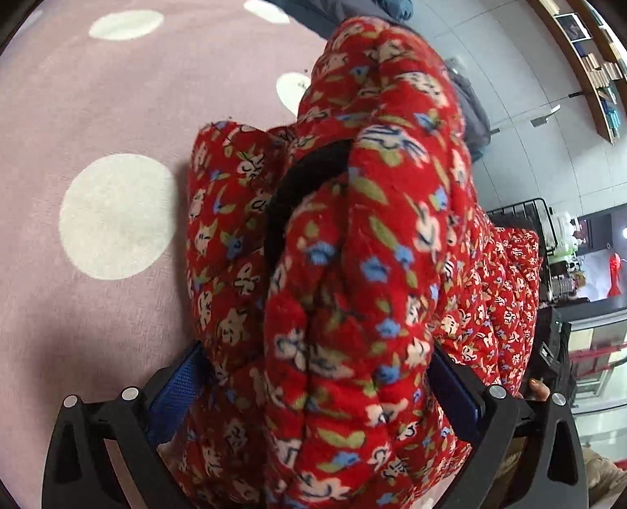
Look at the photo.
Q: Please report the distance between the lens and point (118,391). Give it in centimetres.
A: It's 9.3 cm away.
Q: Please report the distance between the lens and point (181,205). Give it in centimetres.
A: It's 14.3 cm away.
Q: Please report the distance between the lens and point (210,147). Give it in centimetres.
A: It's 10.4 cm away.
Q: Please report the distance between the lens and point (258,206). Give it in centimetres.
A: It's 10.5 cm away.
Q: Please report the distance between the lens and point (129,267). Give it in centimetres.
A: It's 11.5 cm away.
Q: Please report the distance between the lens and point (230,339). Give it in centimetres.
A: It's 9.5 cm away.
